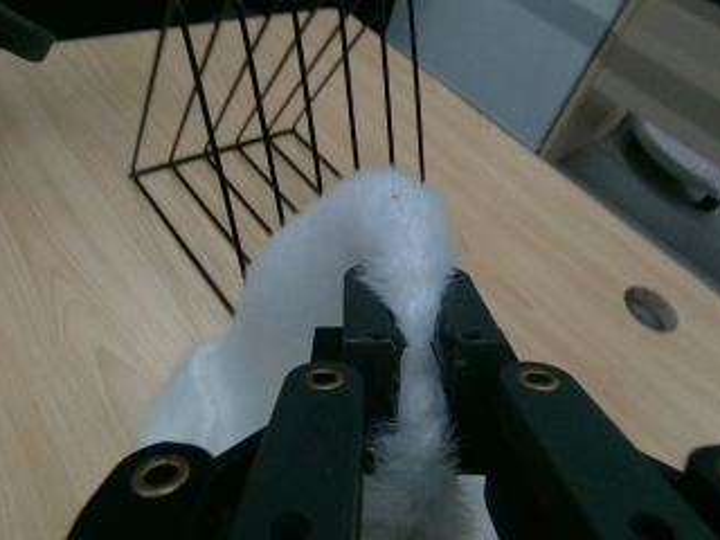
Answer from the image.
Depth order question: does the spot at (140, 284) come after the spot at (583, 37) going away from the camera?
[1] No [2] Yes
Answer:
1
Depth order question: does the spot at (457, 151) come after the spot at (484, 25) going away from the camera?
[1] No [2] Yes
Answer:
1
Depth order question: does the spot at (262, 46) come after the spot at (25, 163) going away from the camera?
[1] Yes [2] No
Answer:
1
For the log: distance between the spot at (140, 284) and the spot at (484, 25)?
[1] 76 cm [2] 38 cm [3] 150 cm
Answer:
3
